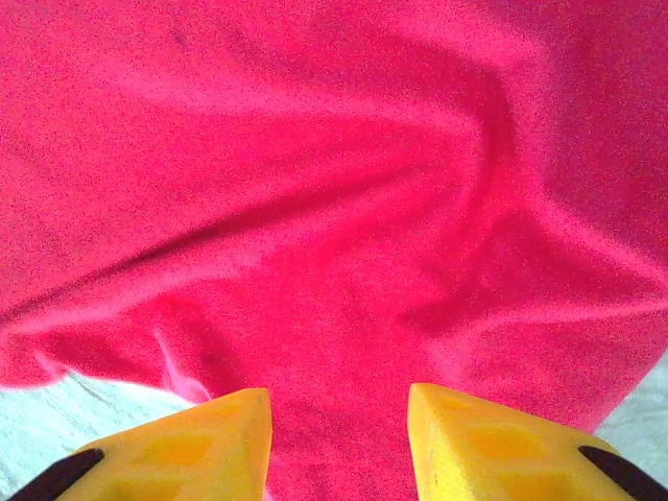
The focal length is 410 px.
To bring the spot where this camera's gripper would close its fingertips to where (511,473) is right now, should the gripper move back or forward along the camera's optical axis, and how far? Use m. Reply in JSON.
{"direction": "back", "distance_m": 0.035}

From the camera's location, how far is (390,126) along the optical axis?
0.159 metres

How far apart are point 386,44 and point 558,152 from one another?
0.075m

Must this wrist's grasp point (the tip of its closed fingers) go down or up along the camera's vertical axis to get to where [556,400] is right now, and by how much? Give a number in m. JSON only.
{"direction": "down", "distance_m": 0.028}

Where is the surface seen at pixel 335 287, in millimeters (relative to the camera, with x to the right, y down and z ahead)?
(0, 16, 182)

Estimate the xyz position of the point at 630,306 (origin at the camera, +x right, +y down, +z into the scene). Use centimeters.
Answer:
(11.3, 2.1, 15.5)

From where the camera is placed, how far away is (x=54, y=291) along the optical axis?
224 mm

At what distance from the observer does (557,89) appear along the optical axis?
0.141 metres

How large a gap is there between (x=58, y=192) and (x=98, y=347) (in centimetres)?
8.6

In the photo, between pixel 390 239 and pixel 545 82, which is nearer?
pixel 545 82

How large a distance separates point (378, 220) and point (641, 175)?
0.095m

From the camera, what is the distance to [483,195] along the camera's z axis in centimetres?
15.7

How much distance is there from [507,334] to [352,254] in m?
0.073

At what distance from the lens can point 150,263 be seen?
0.204 metres

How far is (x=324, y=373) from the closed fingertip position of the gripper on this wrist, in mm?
106

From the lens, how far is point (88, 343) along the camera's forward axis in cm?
22.5

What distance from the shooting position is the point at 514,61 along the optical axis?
14.3 centimetres

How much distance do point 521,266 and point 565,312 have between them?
0.085 ft

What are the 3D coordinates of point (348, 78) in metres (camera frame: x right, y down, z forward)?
(0.005, -0.066, 0.155)

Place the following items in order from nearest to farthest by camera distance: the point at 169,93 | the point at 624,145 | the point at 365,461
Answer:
the point at 624,145 → the point at 169,93 → the point at 365,461

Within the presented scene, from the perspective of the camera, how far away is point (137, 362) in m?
0.222

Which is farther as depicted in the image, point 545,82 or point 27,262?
point 27,262

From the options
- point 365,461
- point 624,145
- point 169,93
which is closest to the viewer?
point 624,145

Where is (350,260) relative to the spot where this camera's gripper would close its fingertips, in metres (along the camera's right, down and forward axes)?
(0.005, -0.031, 0.084)

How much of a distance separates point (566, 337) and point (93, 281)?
22.9cm

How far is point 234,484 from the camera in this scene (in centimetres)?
6.4

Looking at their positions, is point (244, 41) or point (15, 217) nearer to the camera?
point (244, 41)
